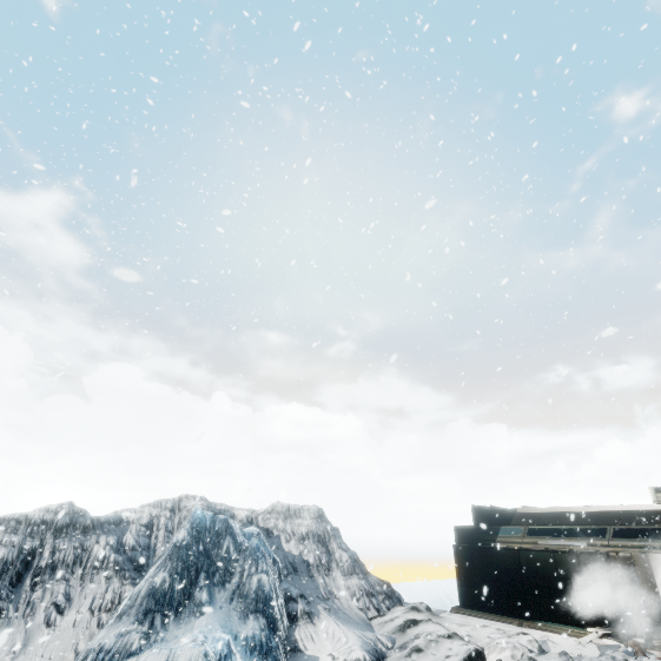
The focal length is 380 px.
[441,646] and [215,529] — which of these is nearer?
[441,646]

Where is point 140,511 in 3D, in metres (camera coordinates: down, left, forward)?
(9.92, 10.13, 19.74)

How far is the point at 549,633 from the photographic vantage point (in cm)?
1413

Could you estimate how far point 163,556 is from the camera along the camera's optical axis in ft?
51.3

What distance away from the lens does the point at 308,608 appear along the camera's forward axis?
15.0 metres

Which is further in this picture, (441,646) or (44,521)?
(44,521)

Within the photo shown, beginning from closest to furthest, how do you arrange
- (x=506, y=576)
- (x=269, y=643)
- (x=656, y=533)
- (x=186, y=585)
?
(x=269, y=643) → (x=186, y=585) → (x=506, y=576) → (x=656, y=533)

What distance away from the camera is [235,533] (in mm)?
17740

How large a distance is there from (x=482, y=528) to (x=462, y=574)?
8.21ft

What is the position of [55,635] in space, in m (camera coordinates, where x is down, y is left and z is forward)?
(10.81, 9.60, 12.73)

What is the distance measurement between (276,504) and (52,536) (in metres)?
10.7

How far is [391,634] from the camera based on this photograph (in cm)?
1498

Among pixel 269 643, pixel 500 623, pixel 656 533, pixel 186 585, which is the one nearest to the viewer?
pixel 269 643

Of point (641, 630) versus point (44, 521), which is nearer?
point (641, 630)

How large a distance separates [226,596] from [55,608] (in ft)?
20.0

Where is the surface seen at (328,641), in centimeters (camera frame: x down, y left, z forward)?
(1193, 9, 1372)

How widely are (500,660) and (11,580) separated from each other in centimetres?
1739

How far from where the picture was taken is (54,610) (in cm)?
1340

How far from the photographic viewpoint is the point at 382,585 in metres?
19.0

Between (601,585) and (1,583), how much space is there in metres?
22.5

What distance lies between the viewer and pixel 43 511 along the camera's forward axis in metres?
16.2

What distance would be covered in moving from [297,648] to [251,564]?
12.2 ft

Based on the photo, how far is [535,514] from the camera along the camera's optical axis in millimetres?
19207
